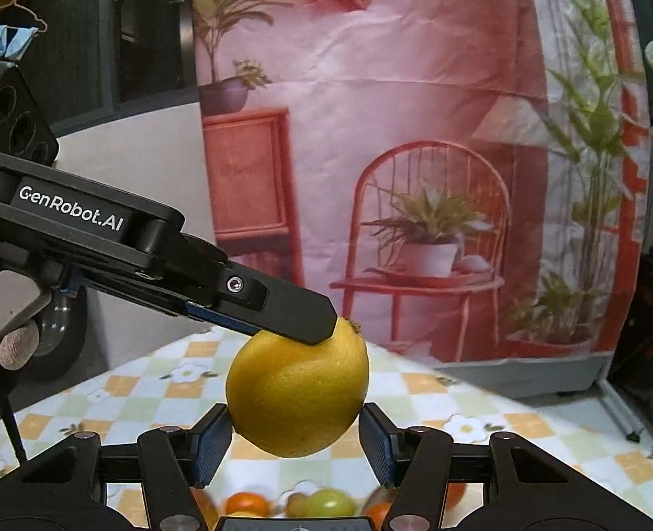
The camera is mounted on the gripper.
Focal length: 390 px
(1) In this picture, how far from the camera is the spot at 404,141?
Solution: Measured from the camera, the spot at 404,141 is 33.9 inches away.
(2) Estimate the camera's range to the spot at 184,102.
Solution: The range from the camera to the spot at 184,102 is 43.8 inches.
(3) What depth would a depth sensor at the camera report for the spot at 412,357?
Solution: From the lens, the spot at 412,357 is about 40.4 inches away.
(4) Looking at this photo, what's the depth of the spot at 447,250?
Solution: Along the camera's viewing axis, the spot at 447,250 is 36.9 inches out.
